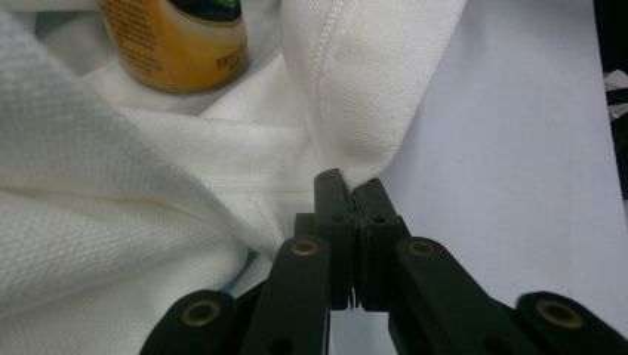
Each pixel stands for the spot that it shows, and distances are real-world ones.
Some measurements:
Measure pixel (428, 132) to pixel (443, 225), straight line.
Around 0.052 m.
distance camera pixel (544, 122)
Approximately 0.194 m.
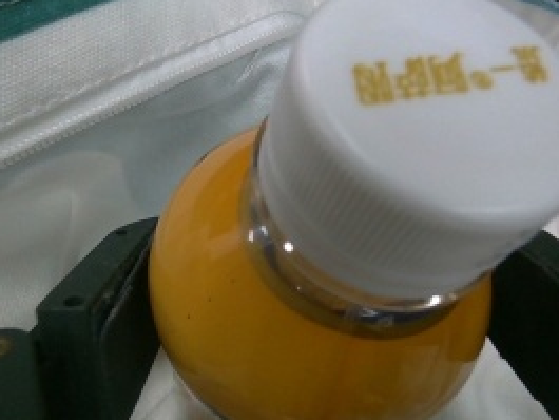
Measure pixel (174, 155) to pixel (47, 167), straight line.
Around 0.044 m.
distance camera pixel (47, 167)
Approximately 0.129 m.
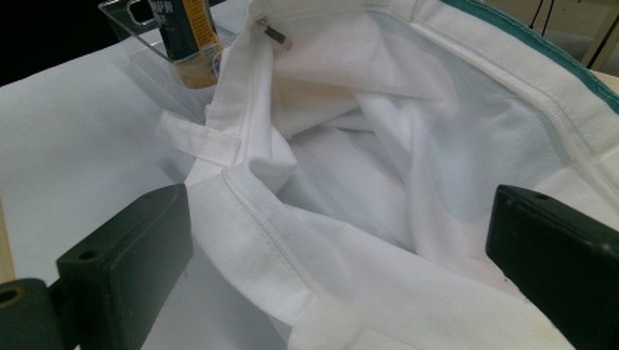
Measure pixel (482, 53) to pixel (164, 22), straight line.
Around 0.274 m.
distance camera pixel (466, 321)
Approximately 0.145 m.
